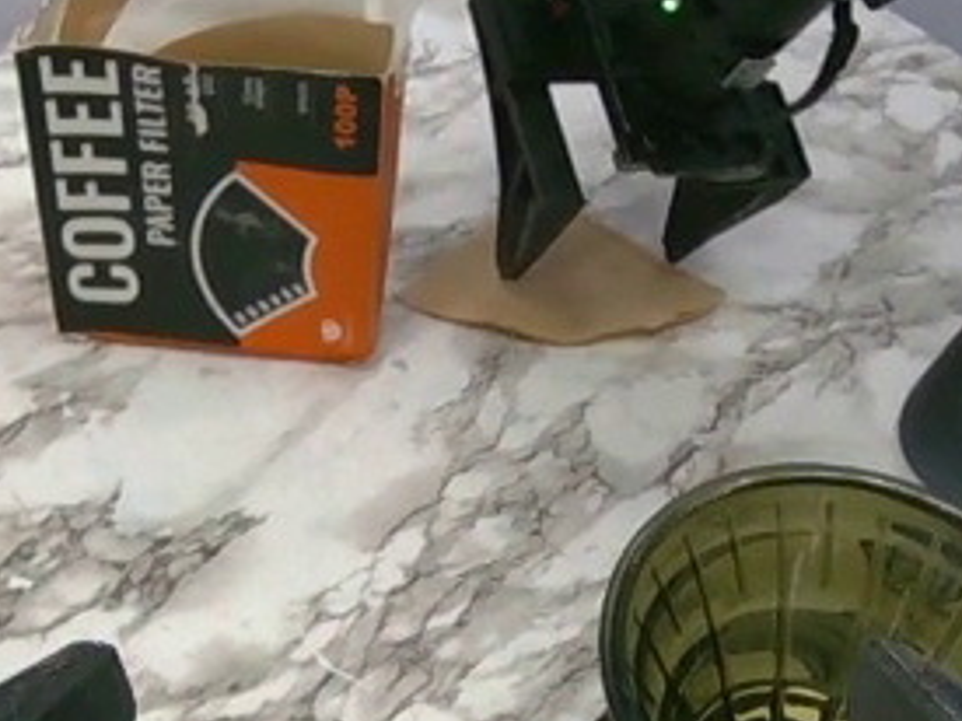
Quick check: width of the filter box at pixel (215, 173)? (in metres) Tell me briefly.
Probably around 0.137 m.
In this image, which is closer: the filter box at pixel (215, 173) or the tan paper coffee filter at pixel (596, 285)? Tell me briefly.
That's the filter box.
